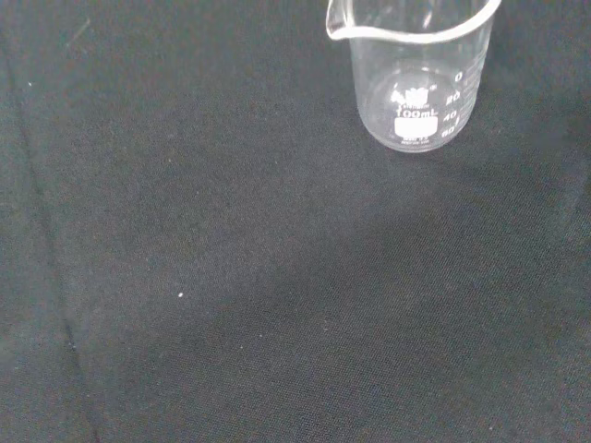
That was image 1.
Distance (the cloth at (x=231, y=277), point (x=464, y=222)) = 10 centimetres
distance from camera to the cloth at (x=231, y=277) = 24 centimetres
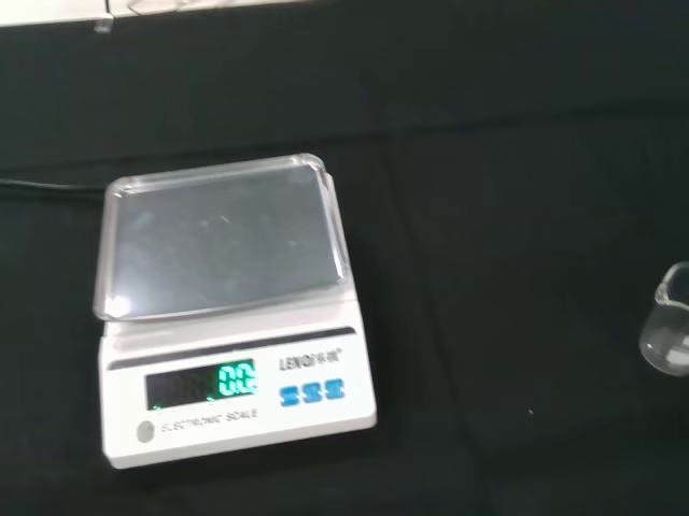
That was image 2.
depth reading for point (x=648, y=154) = 70 centimetres
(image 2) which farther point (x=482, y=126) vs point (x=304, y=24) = point (x=304, y=24)
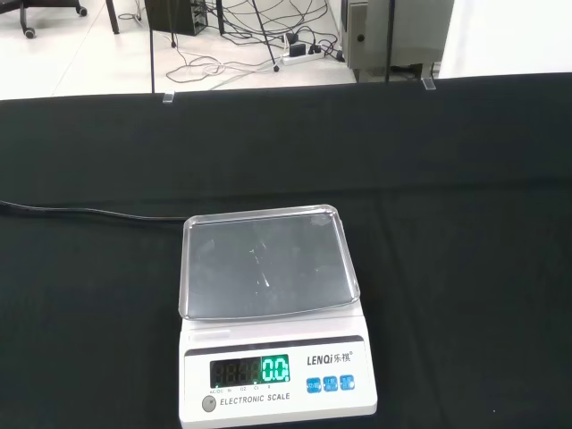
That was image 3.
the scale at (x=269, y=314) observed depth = 55 centimetres
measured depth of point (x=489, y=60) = 197 centimetres
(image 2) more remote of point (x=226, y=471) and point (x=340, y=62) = point (x=340, y=62)
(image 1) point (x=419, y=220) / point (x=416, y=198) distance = 1 centimetre
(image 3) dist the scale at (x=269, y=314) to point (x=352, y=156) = 40 centimetres
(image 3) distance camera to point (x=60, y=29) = 298 centimetres
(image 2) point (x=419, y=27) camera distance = 89 centimetres
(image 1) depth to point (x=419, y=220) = 23 centimetres
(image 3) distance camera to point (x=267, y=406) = 51 centimetres
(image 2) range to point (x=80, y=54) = 85 centimetres
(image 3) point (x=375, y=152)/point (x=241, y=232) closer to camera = point (x=241, y=232)
